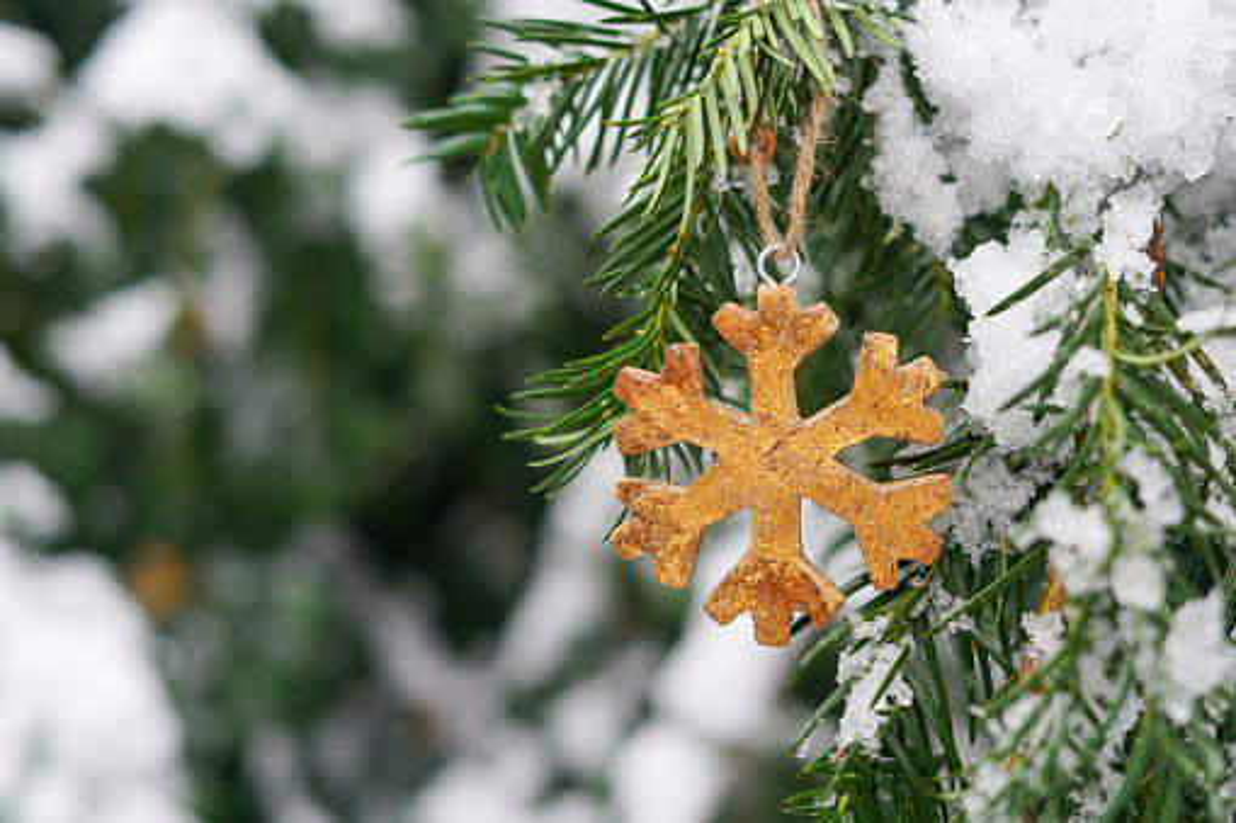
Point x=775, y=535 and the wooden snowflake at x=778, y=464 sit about 1.2 cm from each other.
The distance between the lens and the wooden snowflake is 23.6 cm.
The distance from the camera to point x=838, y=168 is 25.2 cm.
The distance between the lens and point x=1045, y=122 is 21.3 cm.
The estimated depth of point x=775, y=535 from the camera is 23.7 cm.
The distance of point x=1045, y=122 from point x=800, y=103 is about 4.0 cm.
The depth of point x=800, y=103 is 22.9 cm.
